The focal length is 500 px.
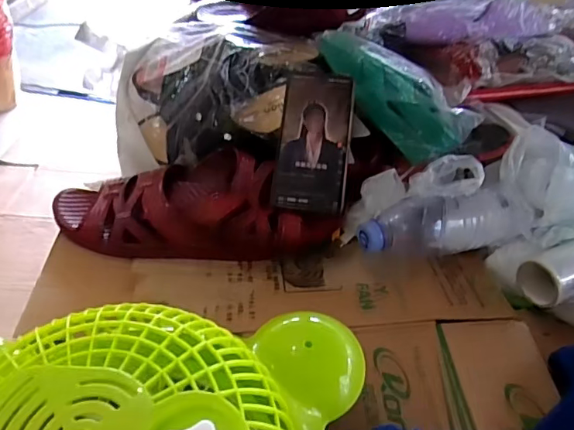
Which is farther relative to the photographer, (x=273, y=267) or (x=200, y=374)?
(x=273, y=267)

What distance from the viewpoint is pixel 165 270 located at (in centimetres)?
50.6

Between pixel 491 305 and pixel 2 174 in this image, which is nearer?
pixel 491 305

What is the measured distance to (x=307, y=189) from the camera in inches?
20.08

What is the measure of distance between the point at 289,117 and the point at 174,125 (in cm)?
12.3

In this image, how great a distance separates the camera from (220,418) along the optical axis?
0.25 m

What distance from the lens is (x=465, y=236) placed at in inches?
19.80

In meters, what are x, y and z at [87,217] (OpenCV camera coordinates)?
(-0.198, 0.003, 0.509)

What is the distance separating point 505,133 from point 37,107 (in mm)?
2076

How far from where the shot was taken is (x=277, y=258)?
1.727ft

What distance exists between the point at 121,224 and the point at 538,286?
1.339ft

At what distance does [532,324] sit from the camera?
0.49 metres

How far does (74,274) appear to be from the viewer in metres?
0.48

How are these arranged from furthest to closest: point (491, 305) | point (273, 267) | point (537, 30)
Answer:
1. point (537, 30)
2. point (273, 267)
3. point (491, 305)

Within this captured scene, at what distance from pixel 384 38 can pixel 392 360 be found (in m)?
0.43

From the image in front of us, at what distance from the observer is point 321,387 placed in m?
0.35

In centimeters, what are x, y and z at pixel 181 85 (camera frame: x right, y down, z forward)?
(-11.6, -14.4, 55.9)

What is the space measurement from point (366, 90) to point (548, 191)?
22.7cm

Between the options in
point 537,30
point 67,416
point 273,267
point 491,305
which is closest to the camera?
point 67,416

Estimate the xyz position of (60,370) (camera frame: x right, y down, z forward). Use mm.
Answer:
(-116, 80, 261)

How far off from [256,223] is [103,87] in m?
0.36

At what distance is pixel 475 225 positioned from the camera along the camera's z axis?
0.50m
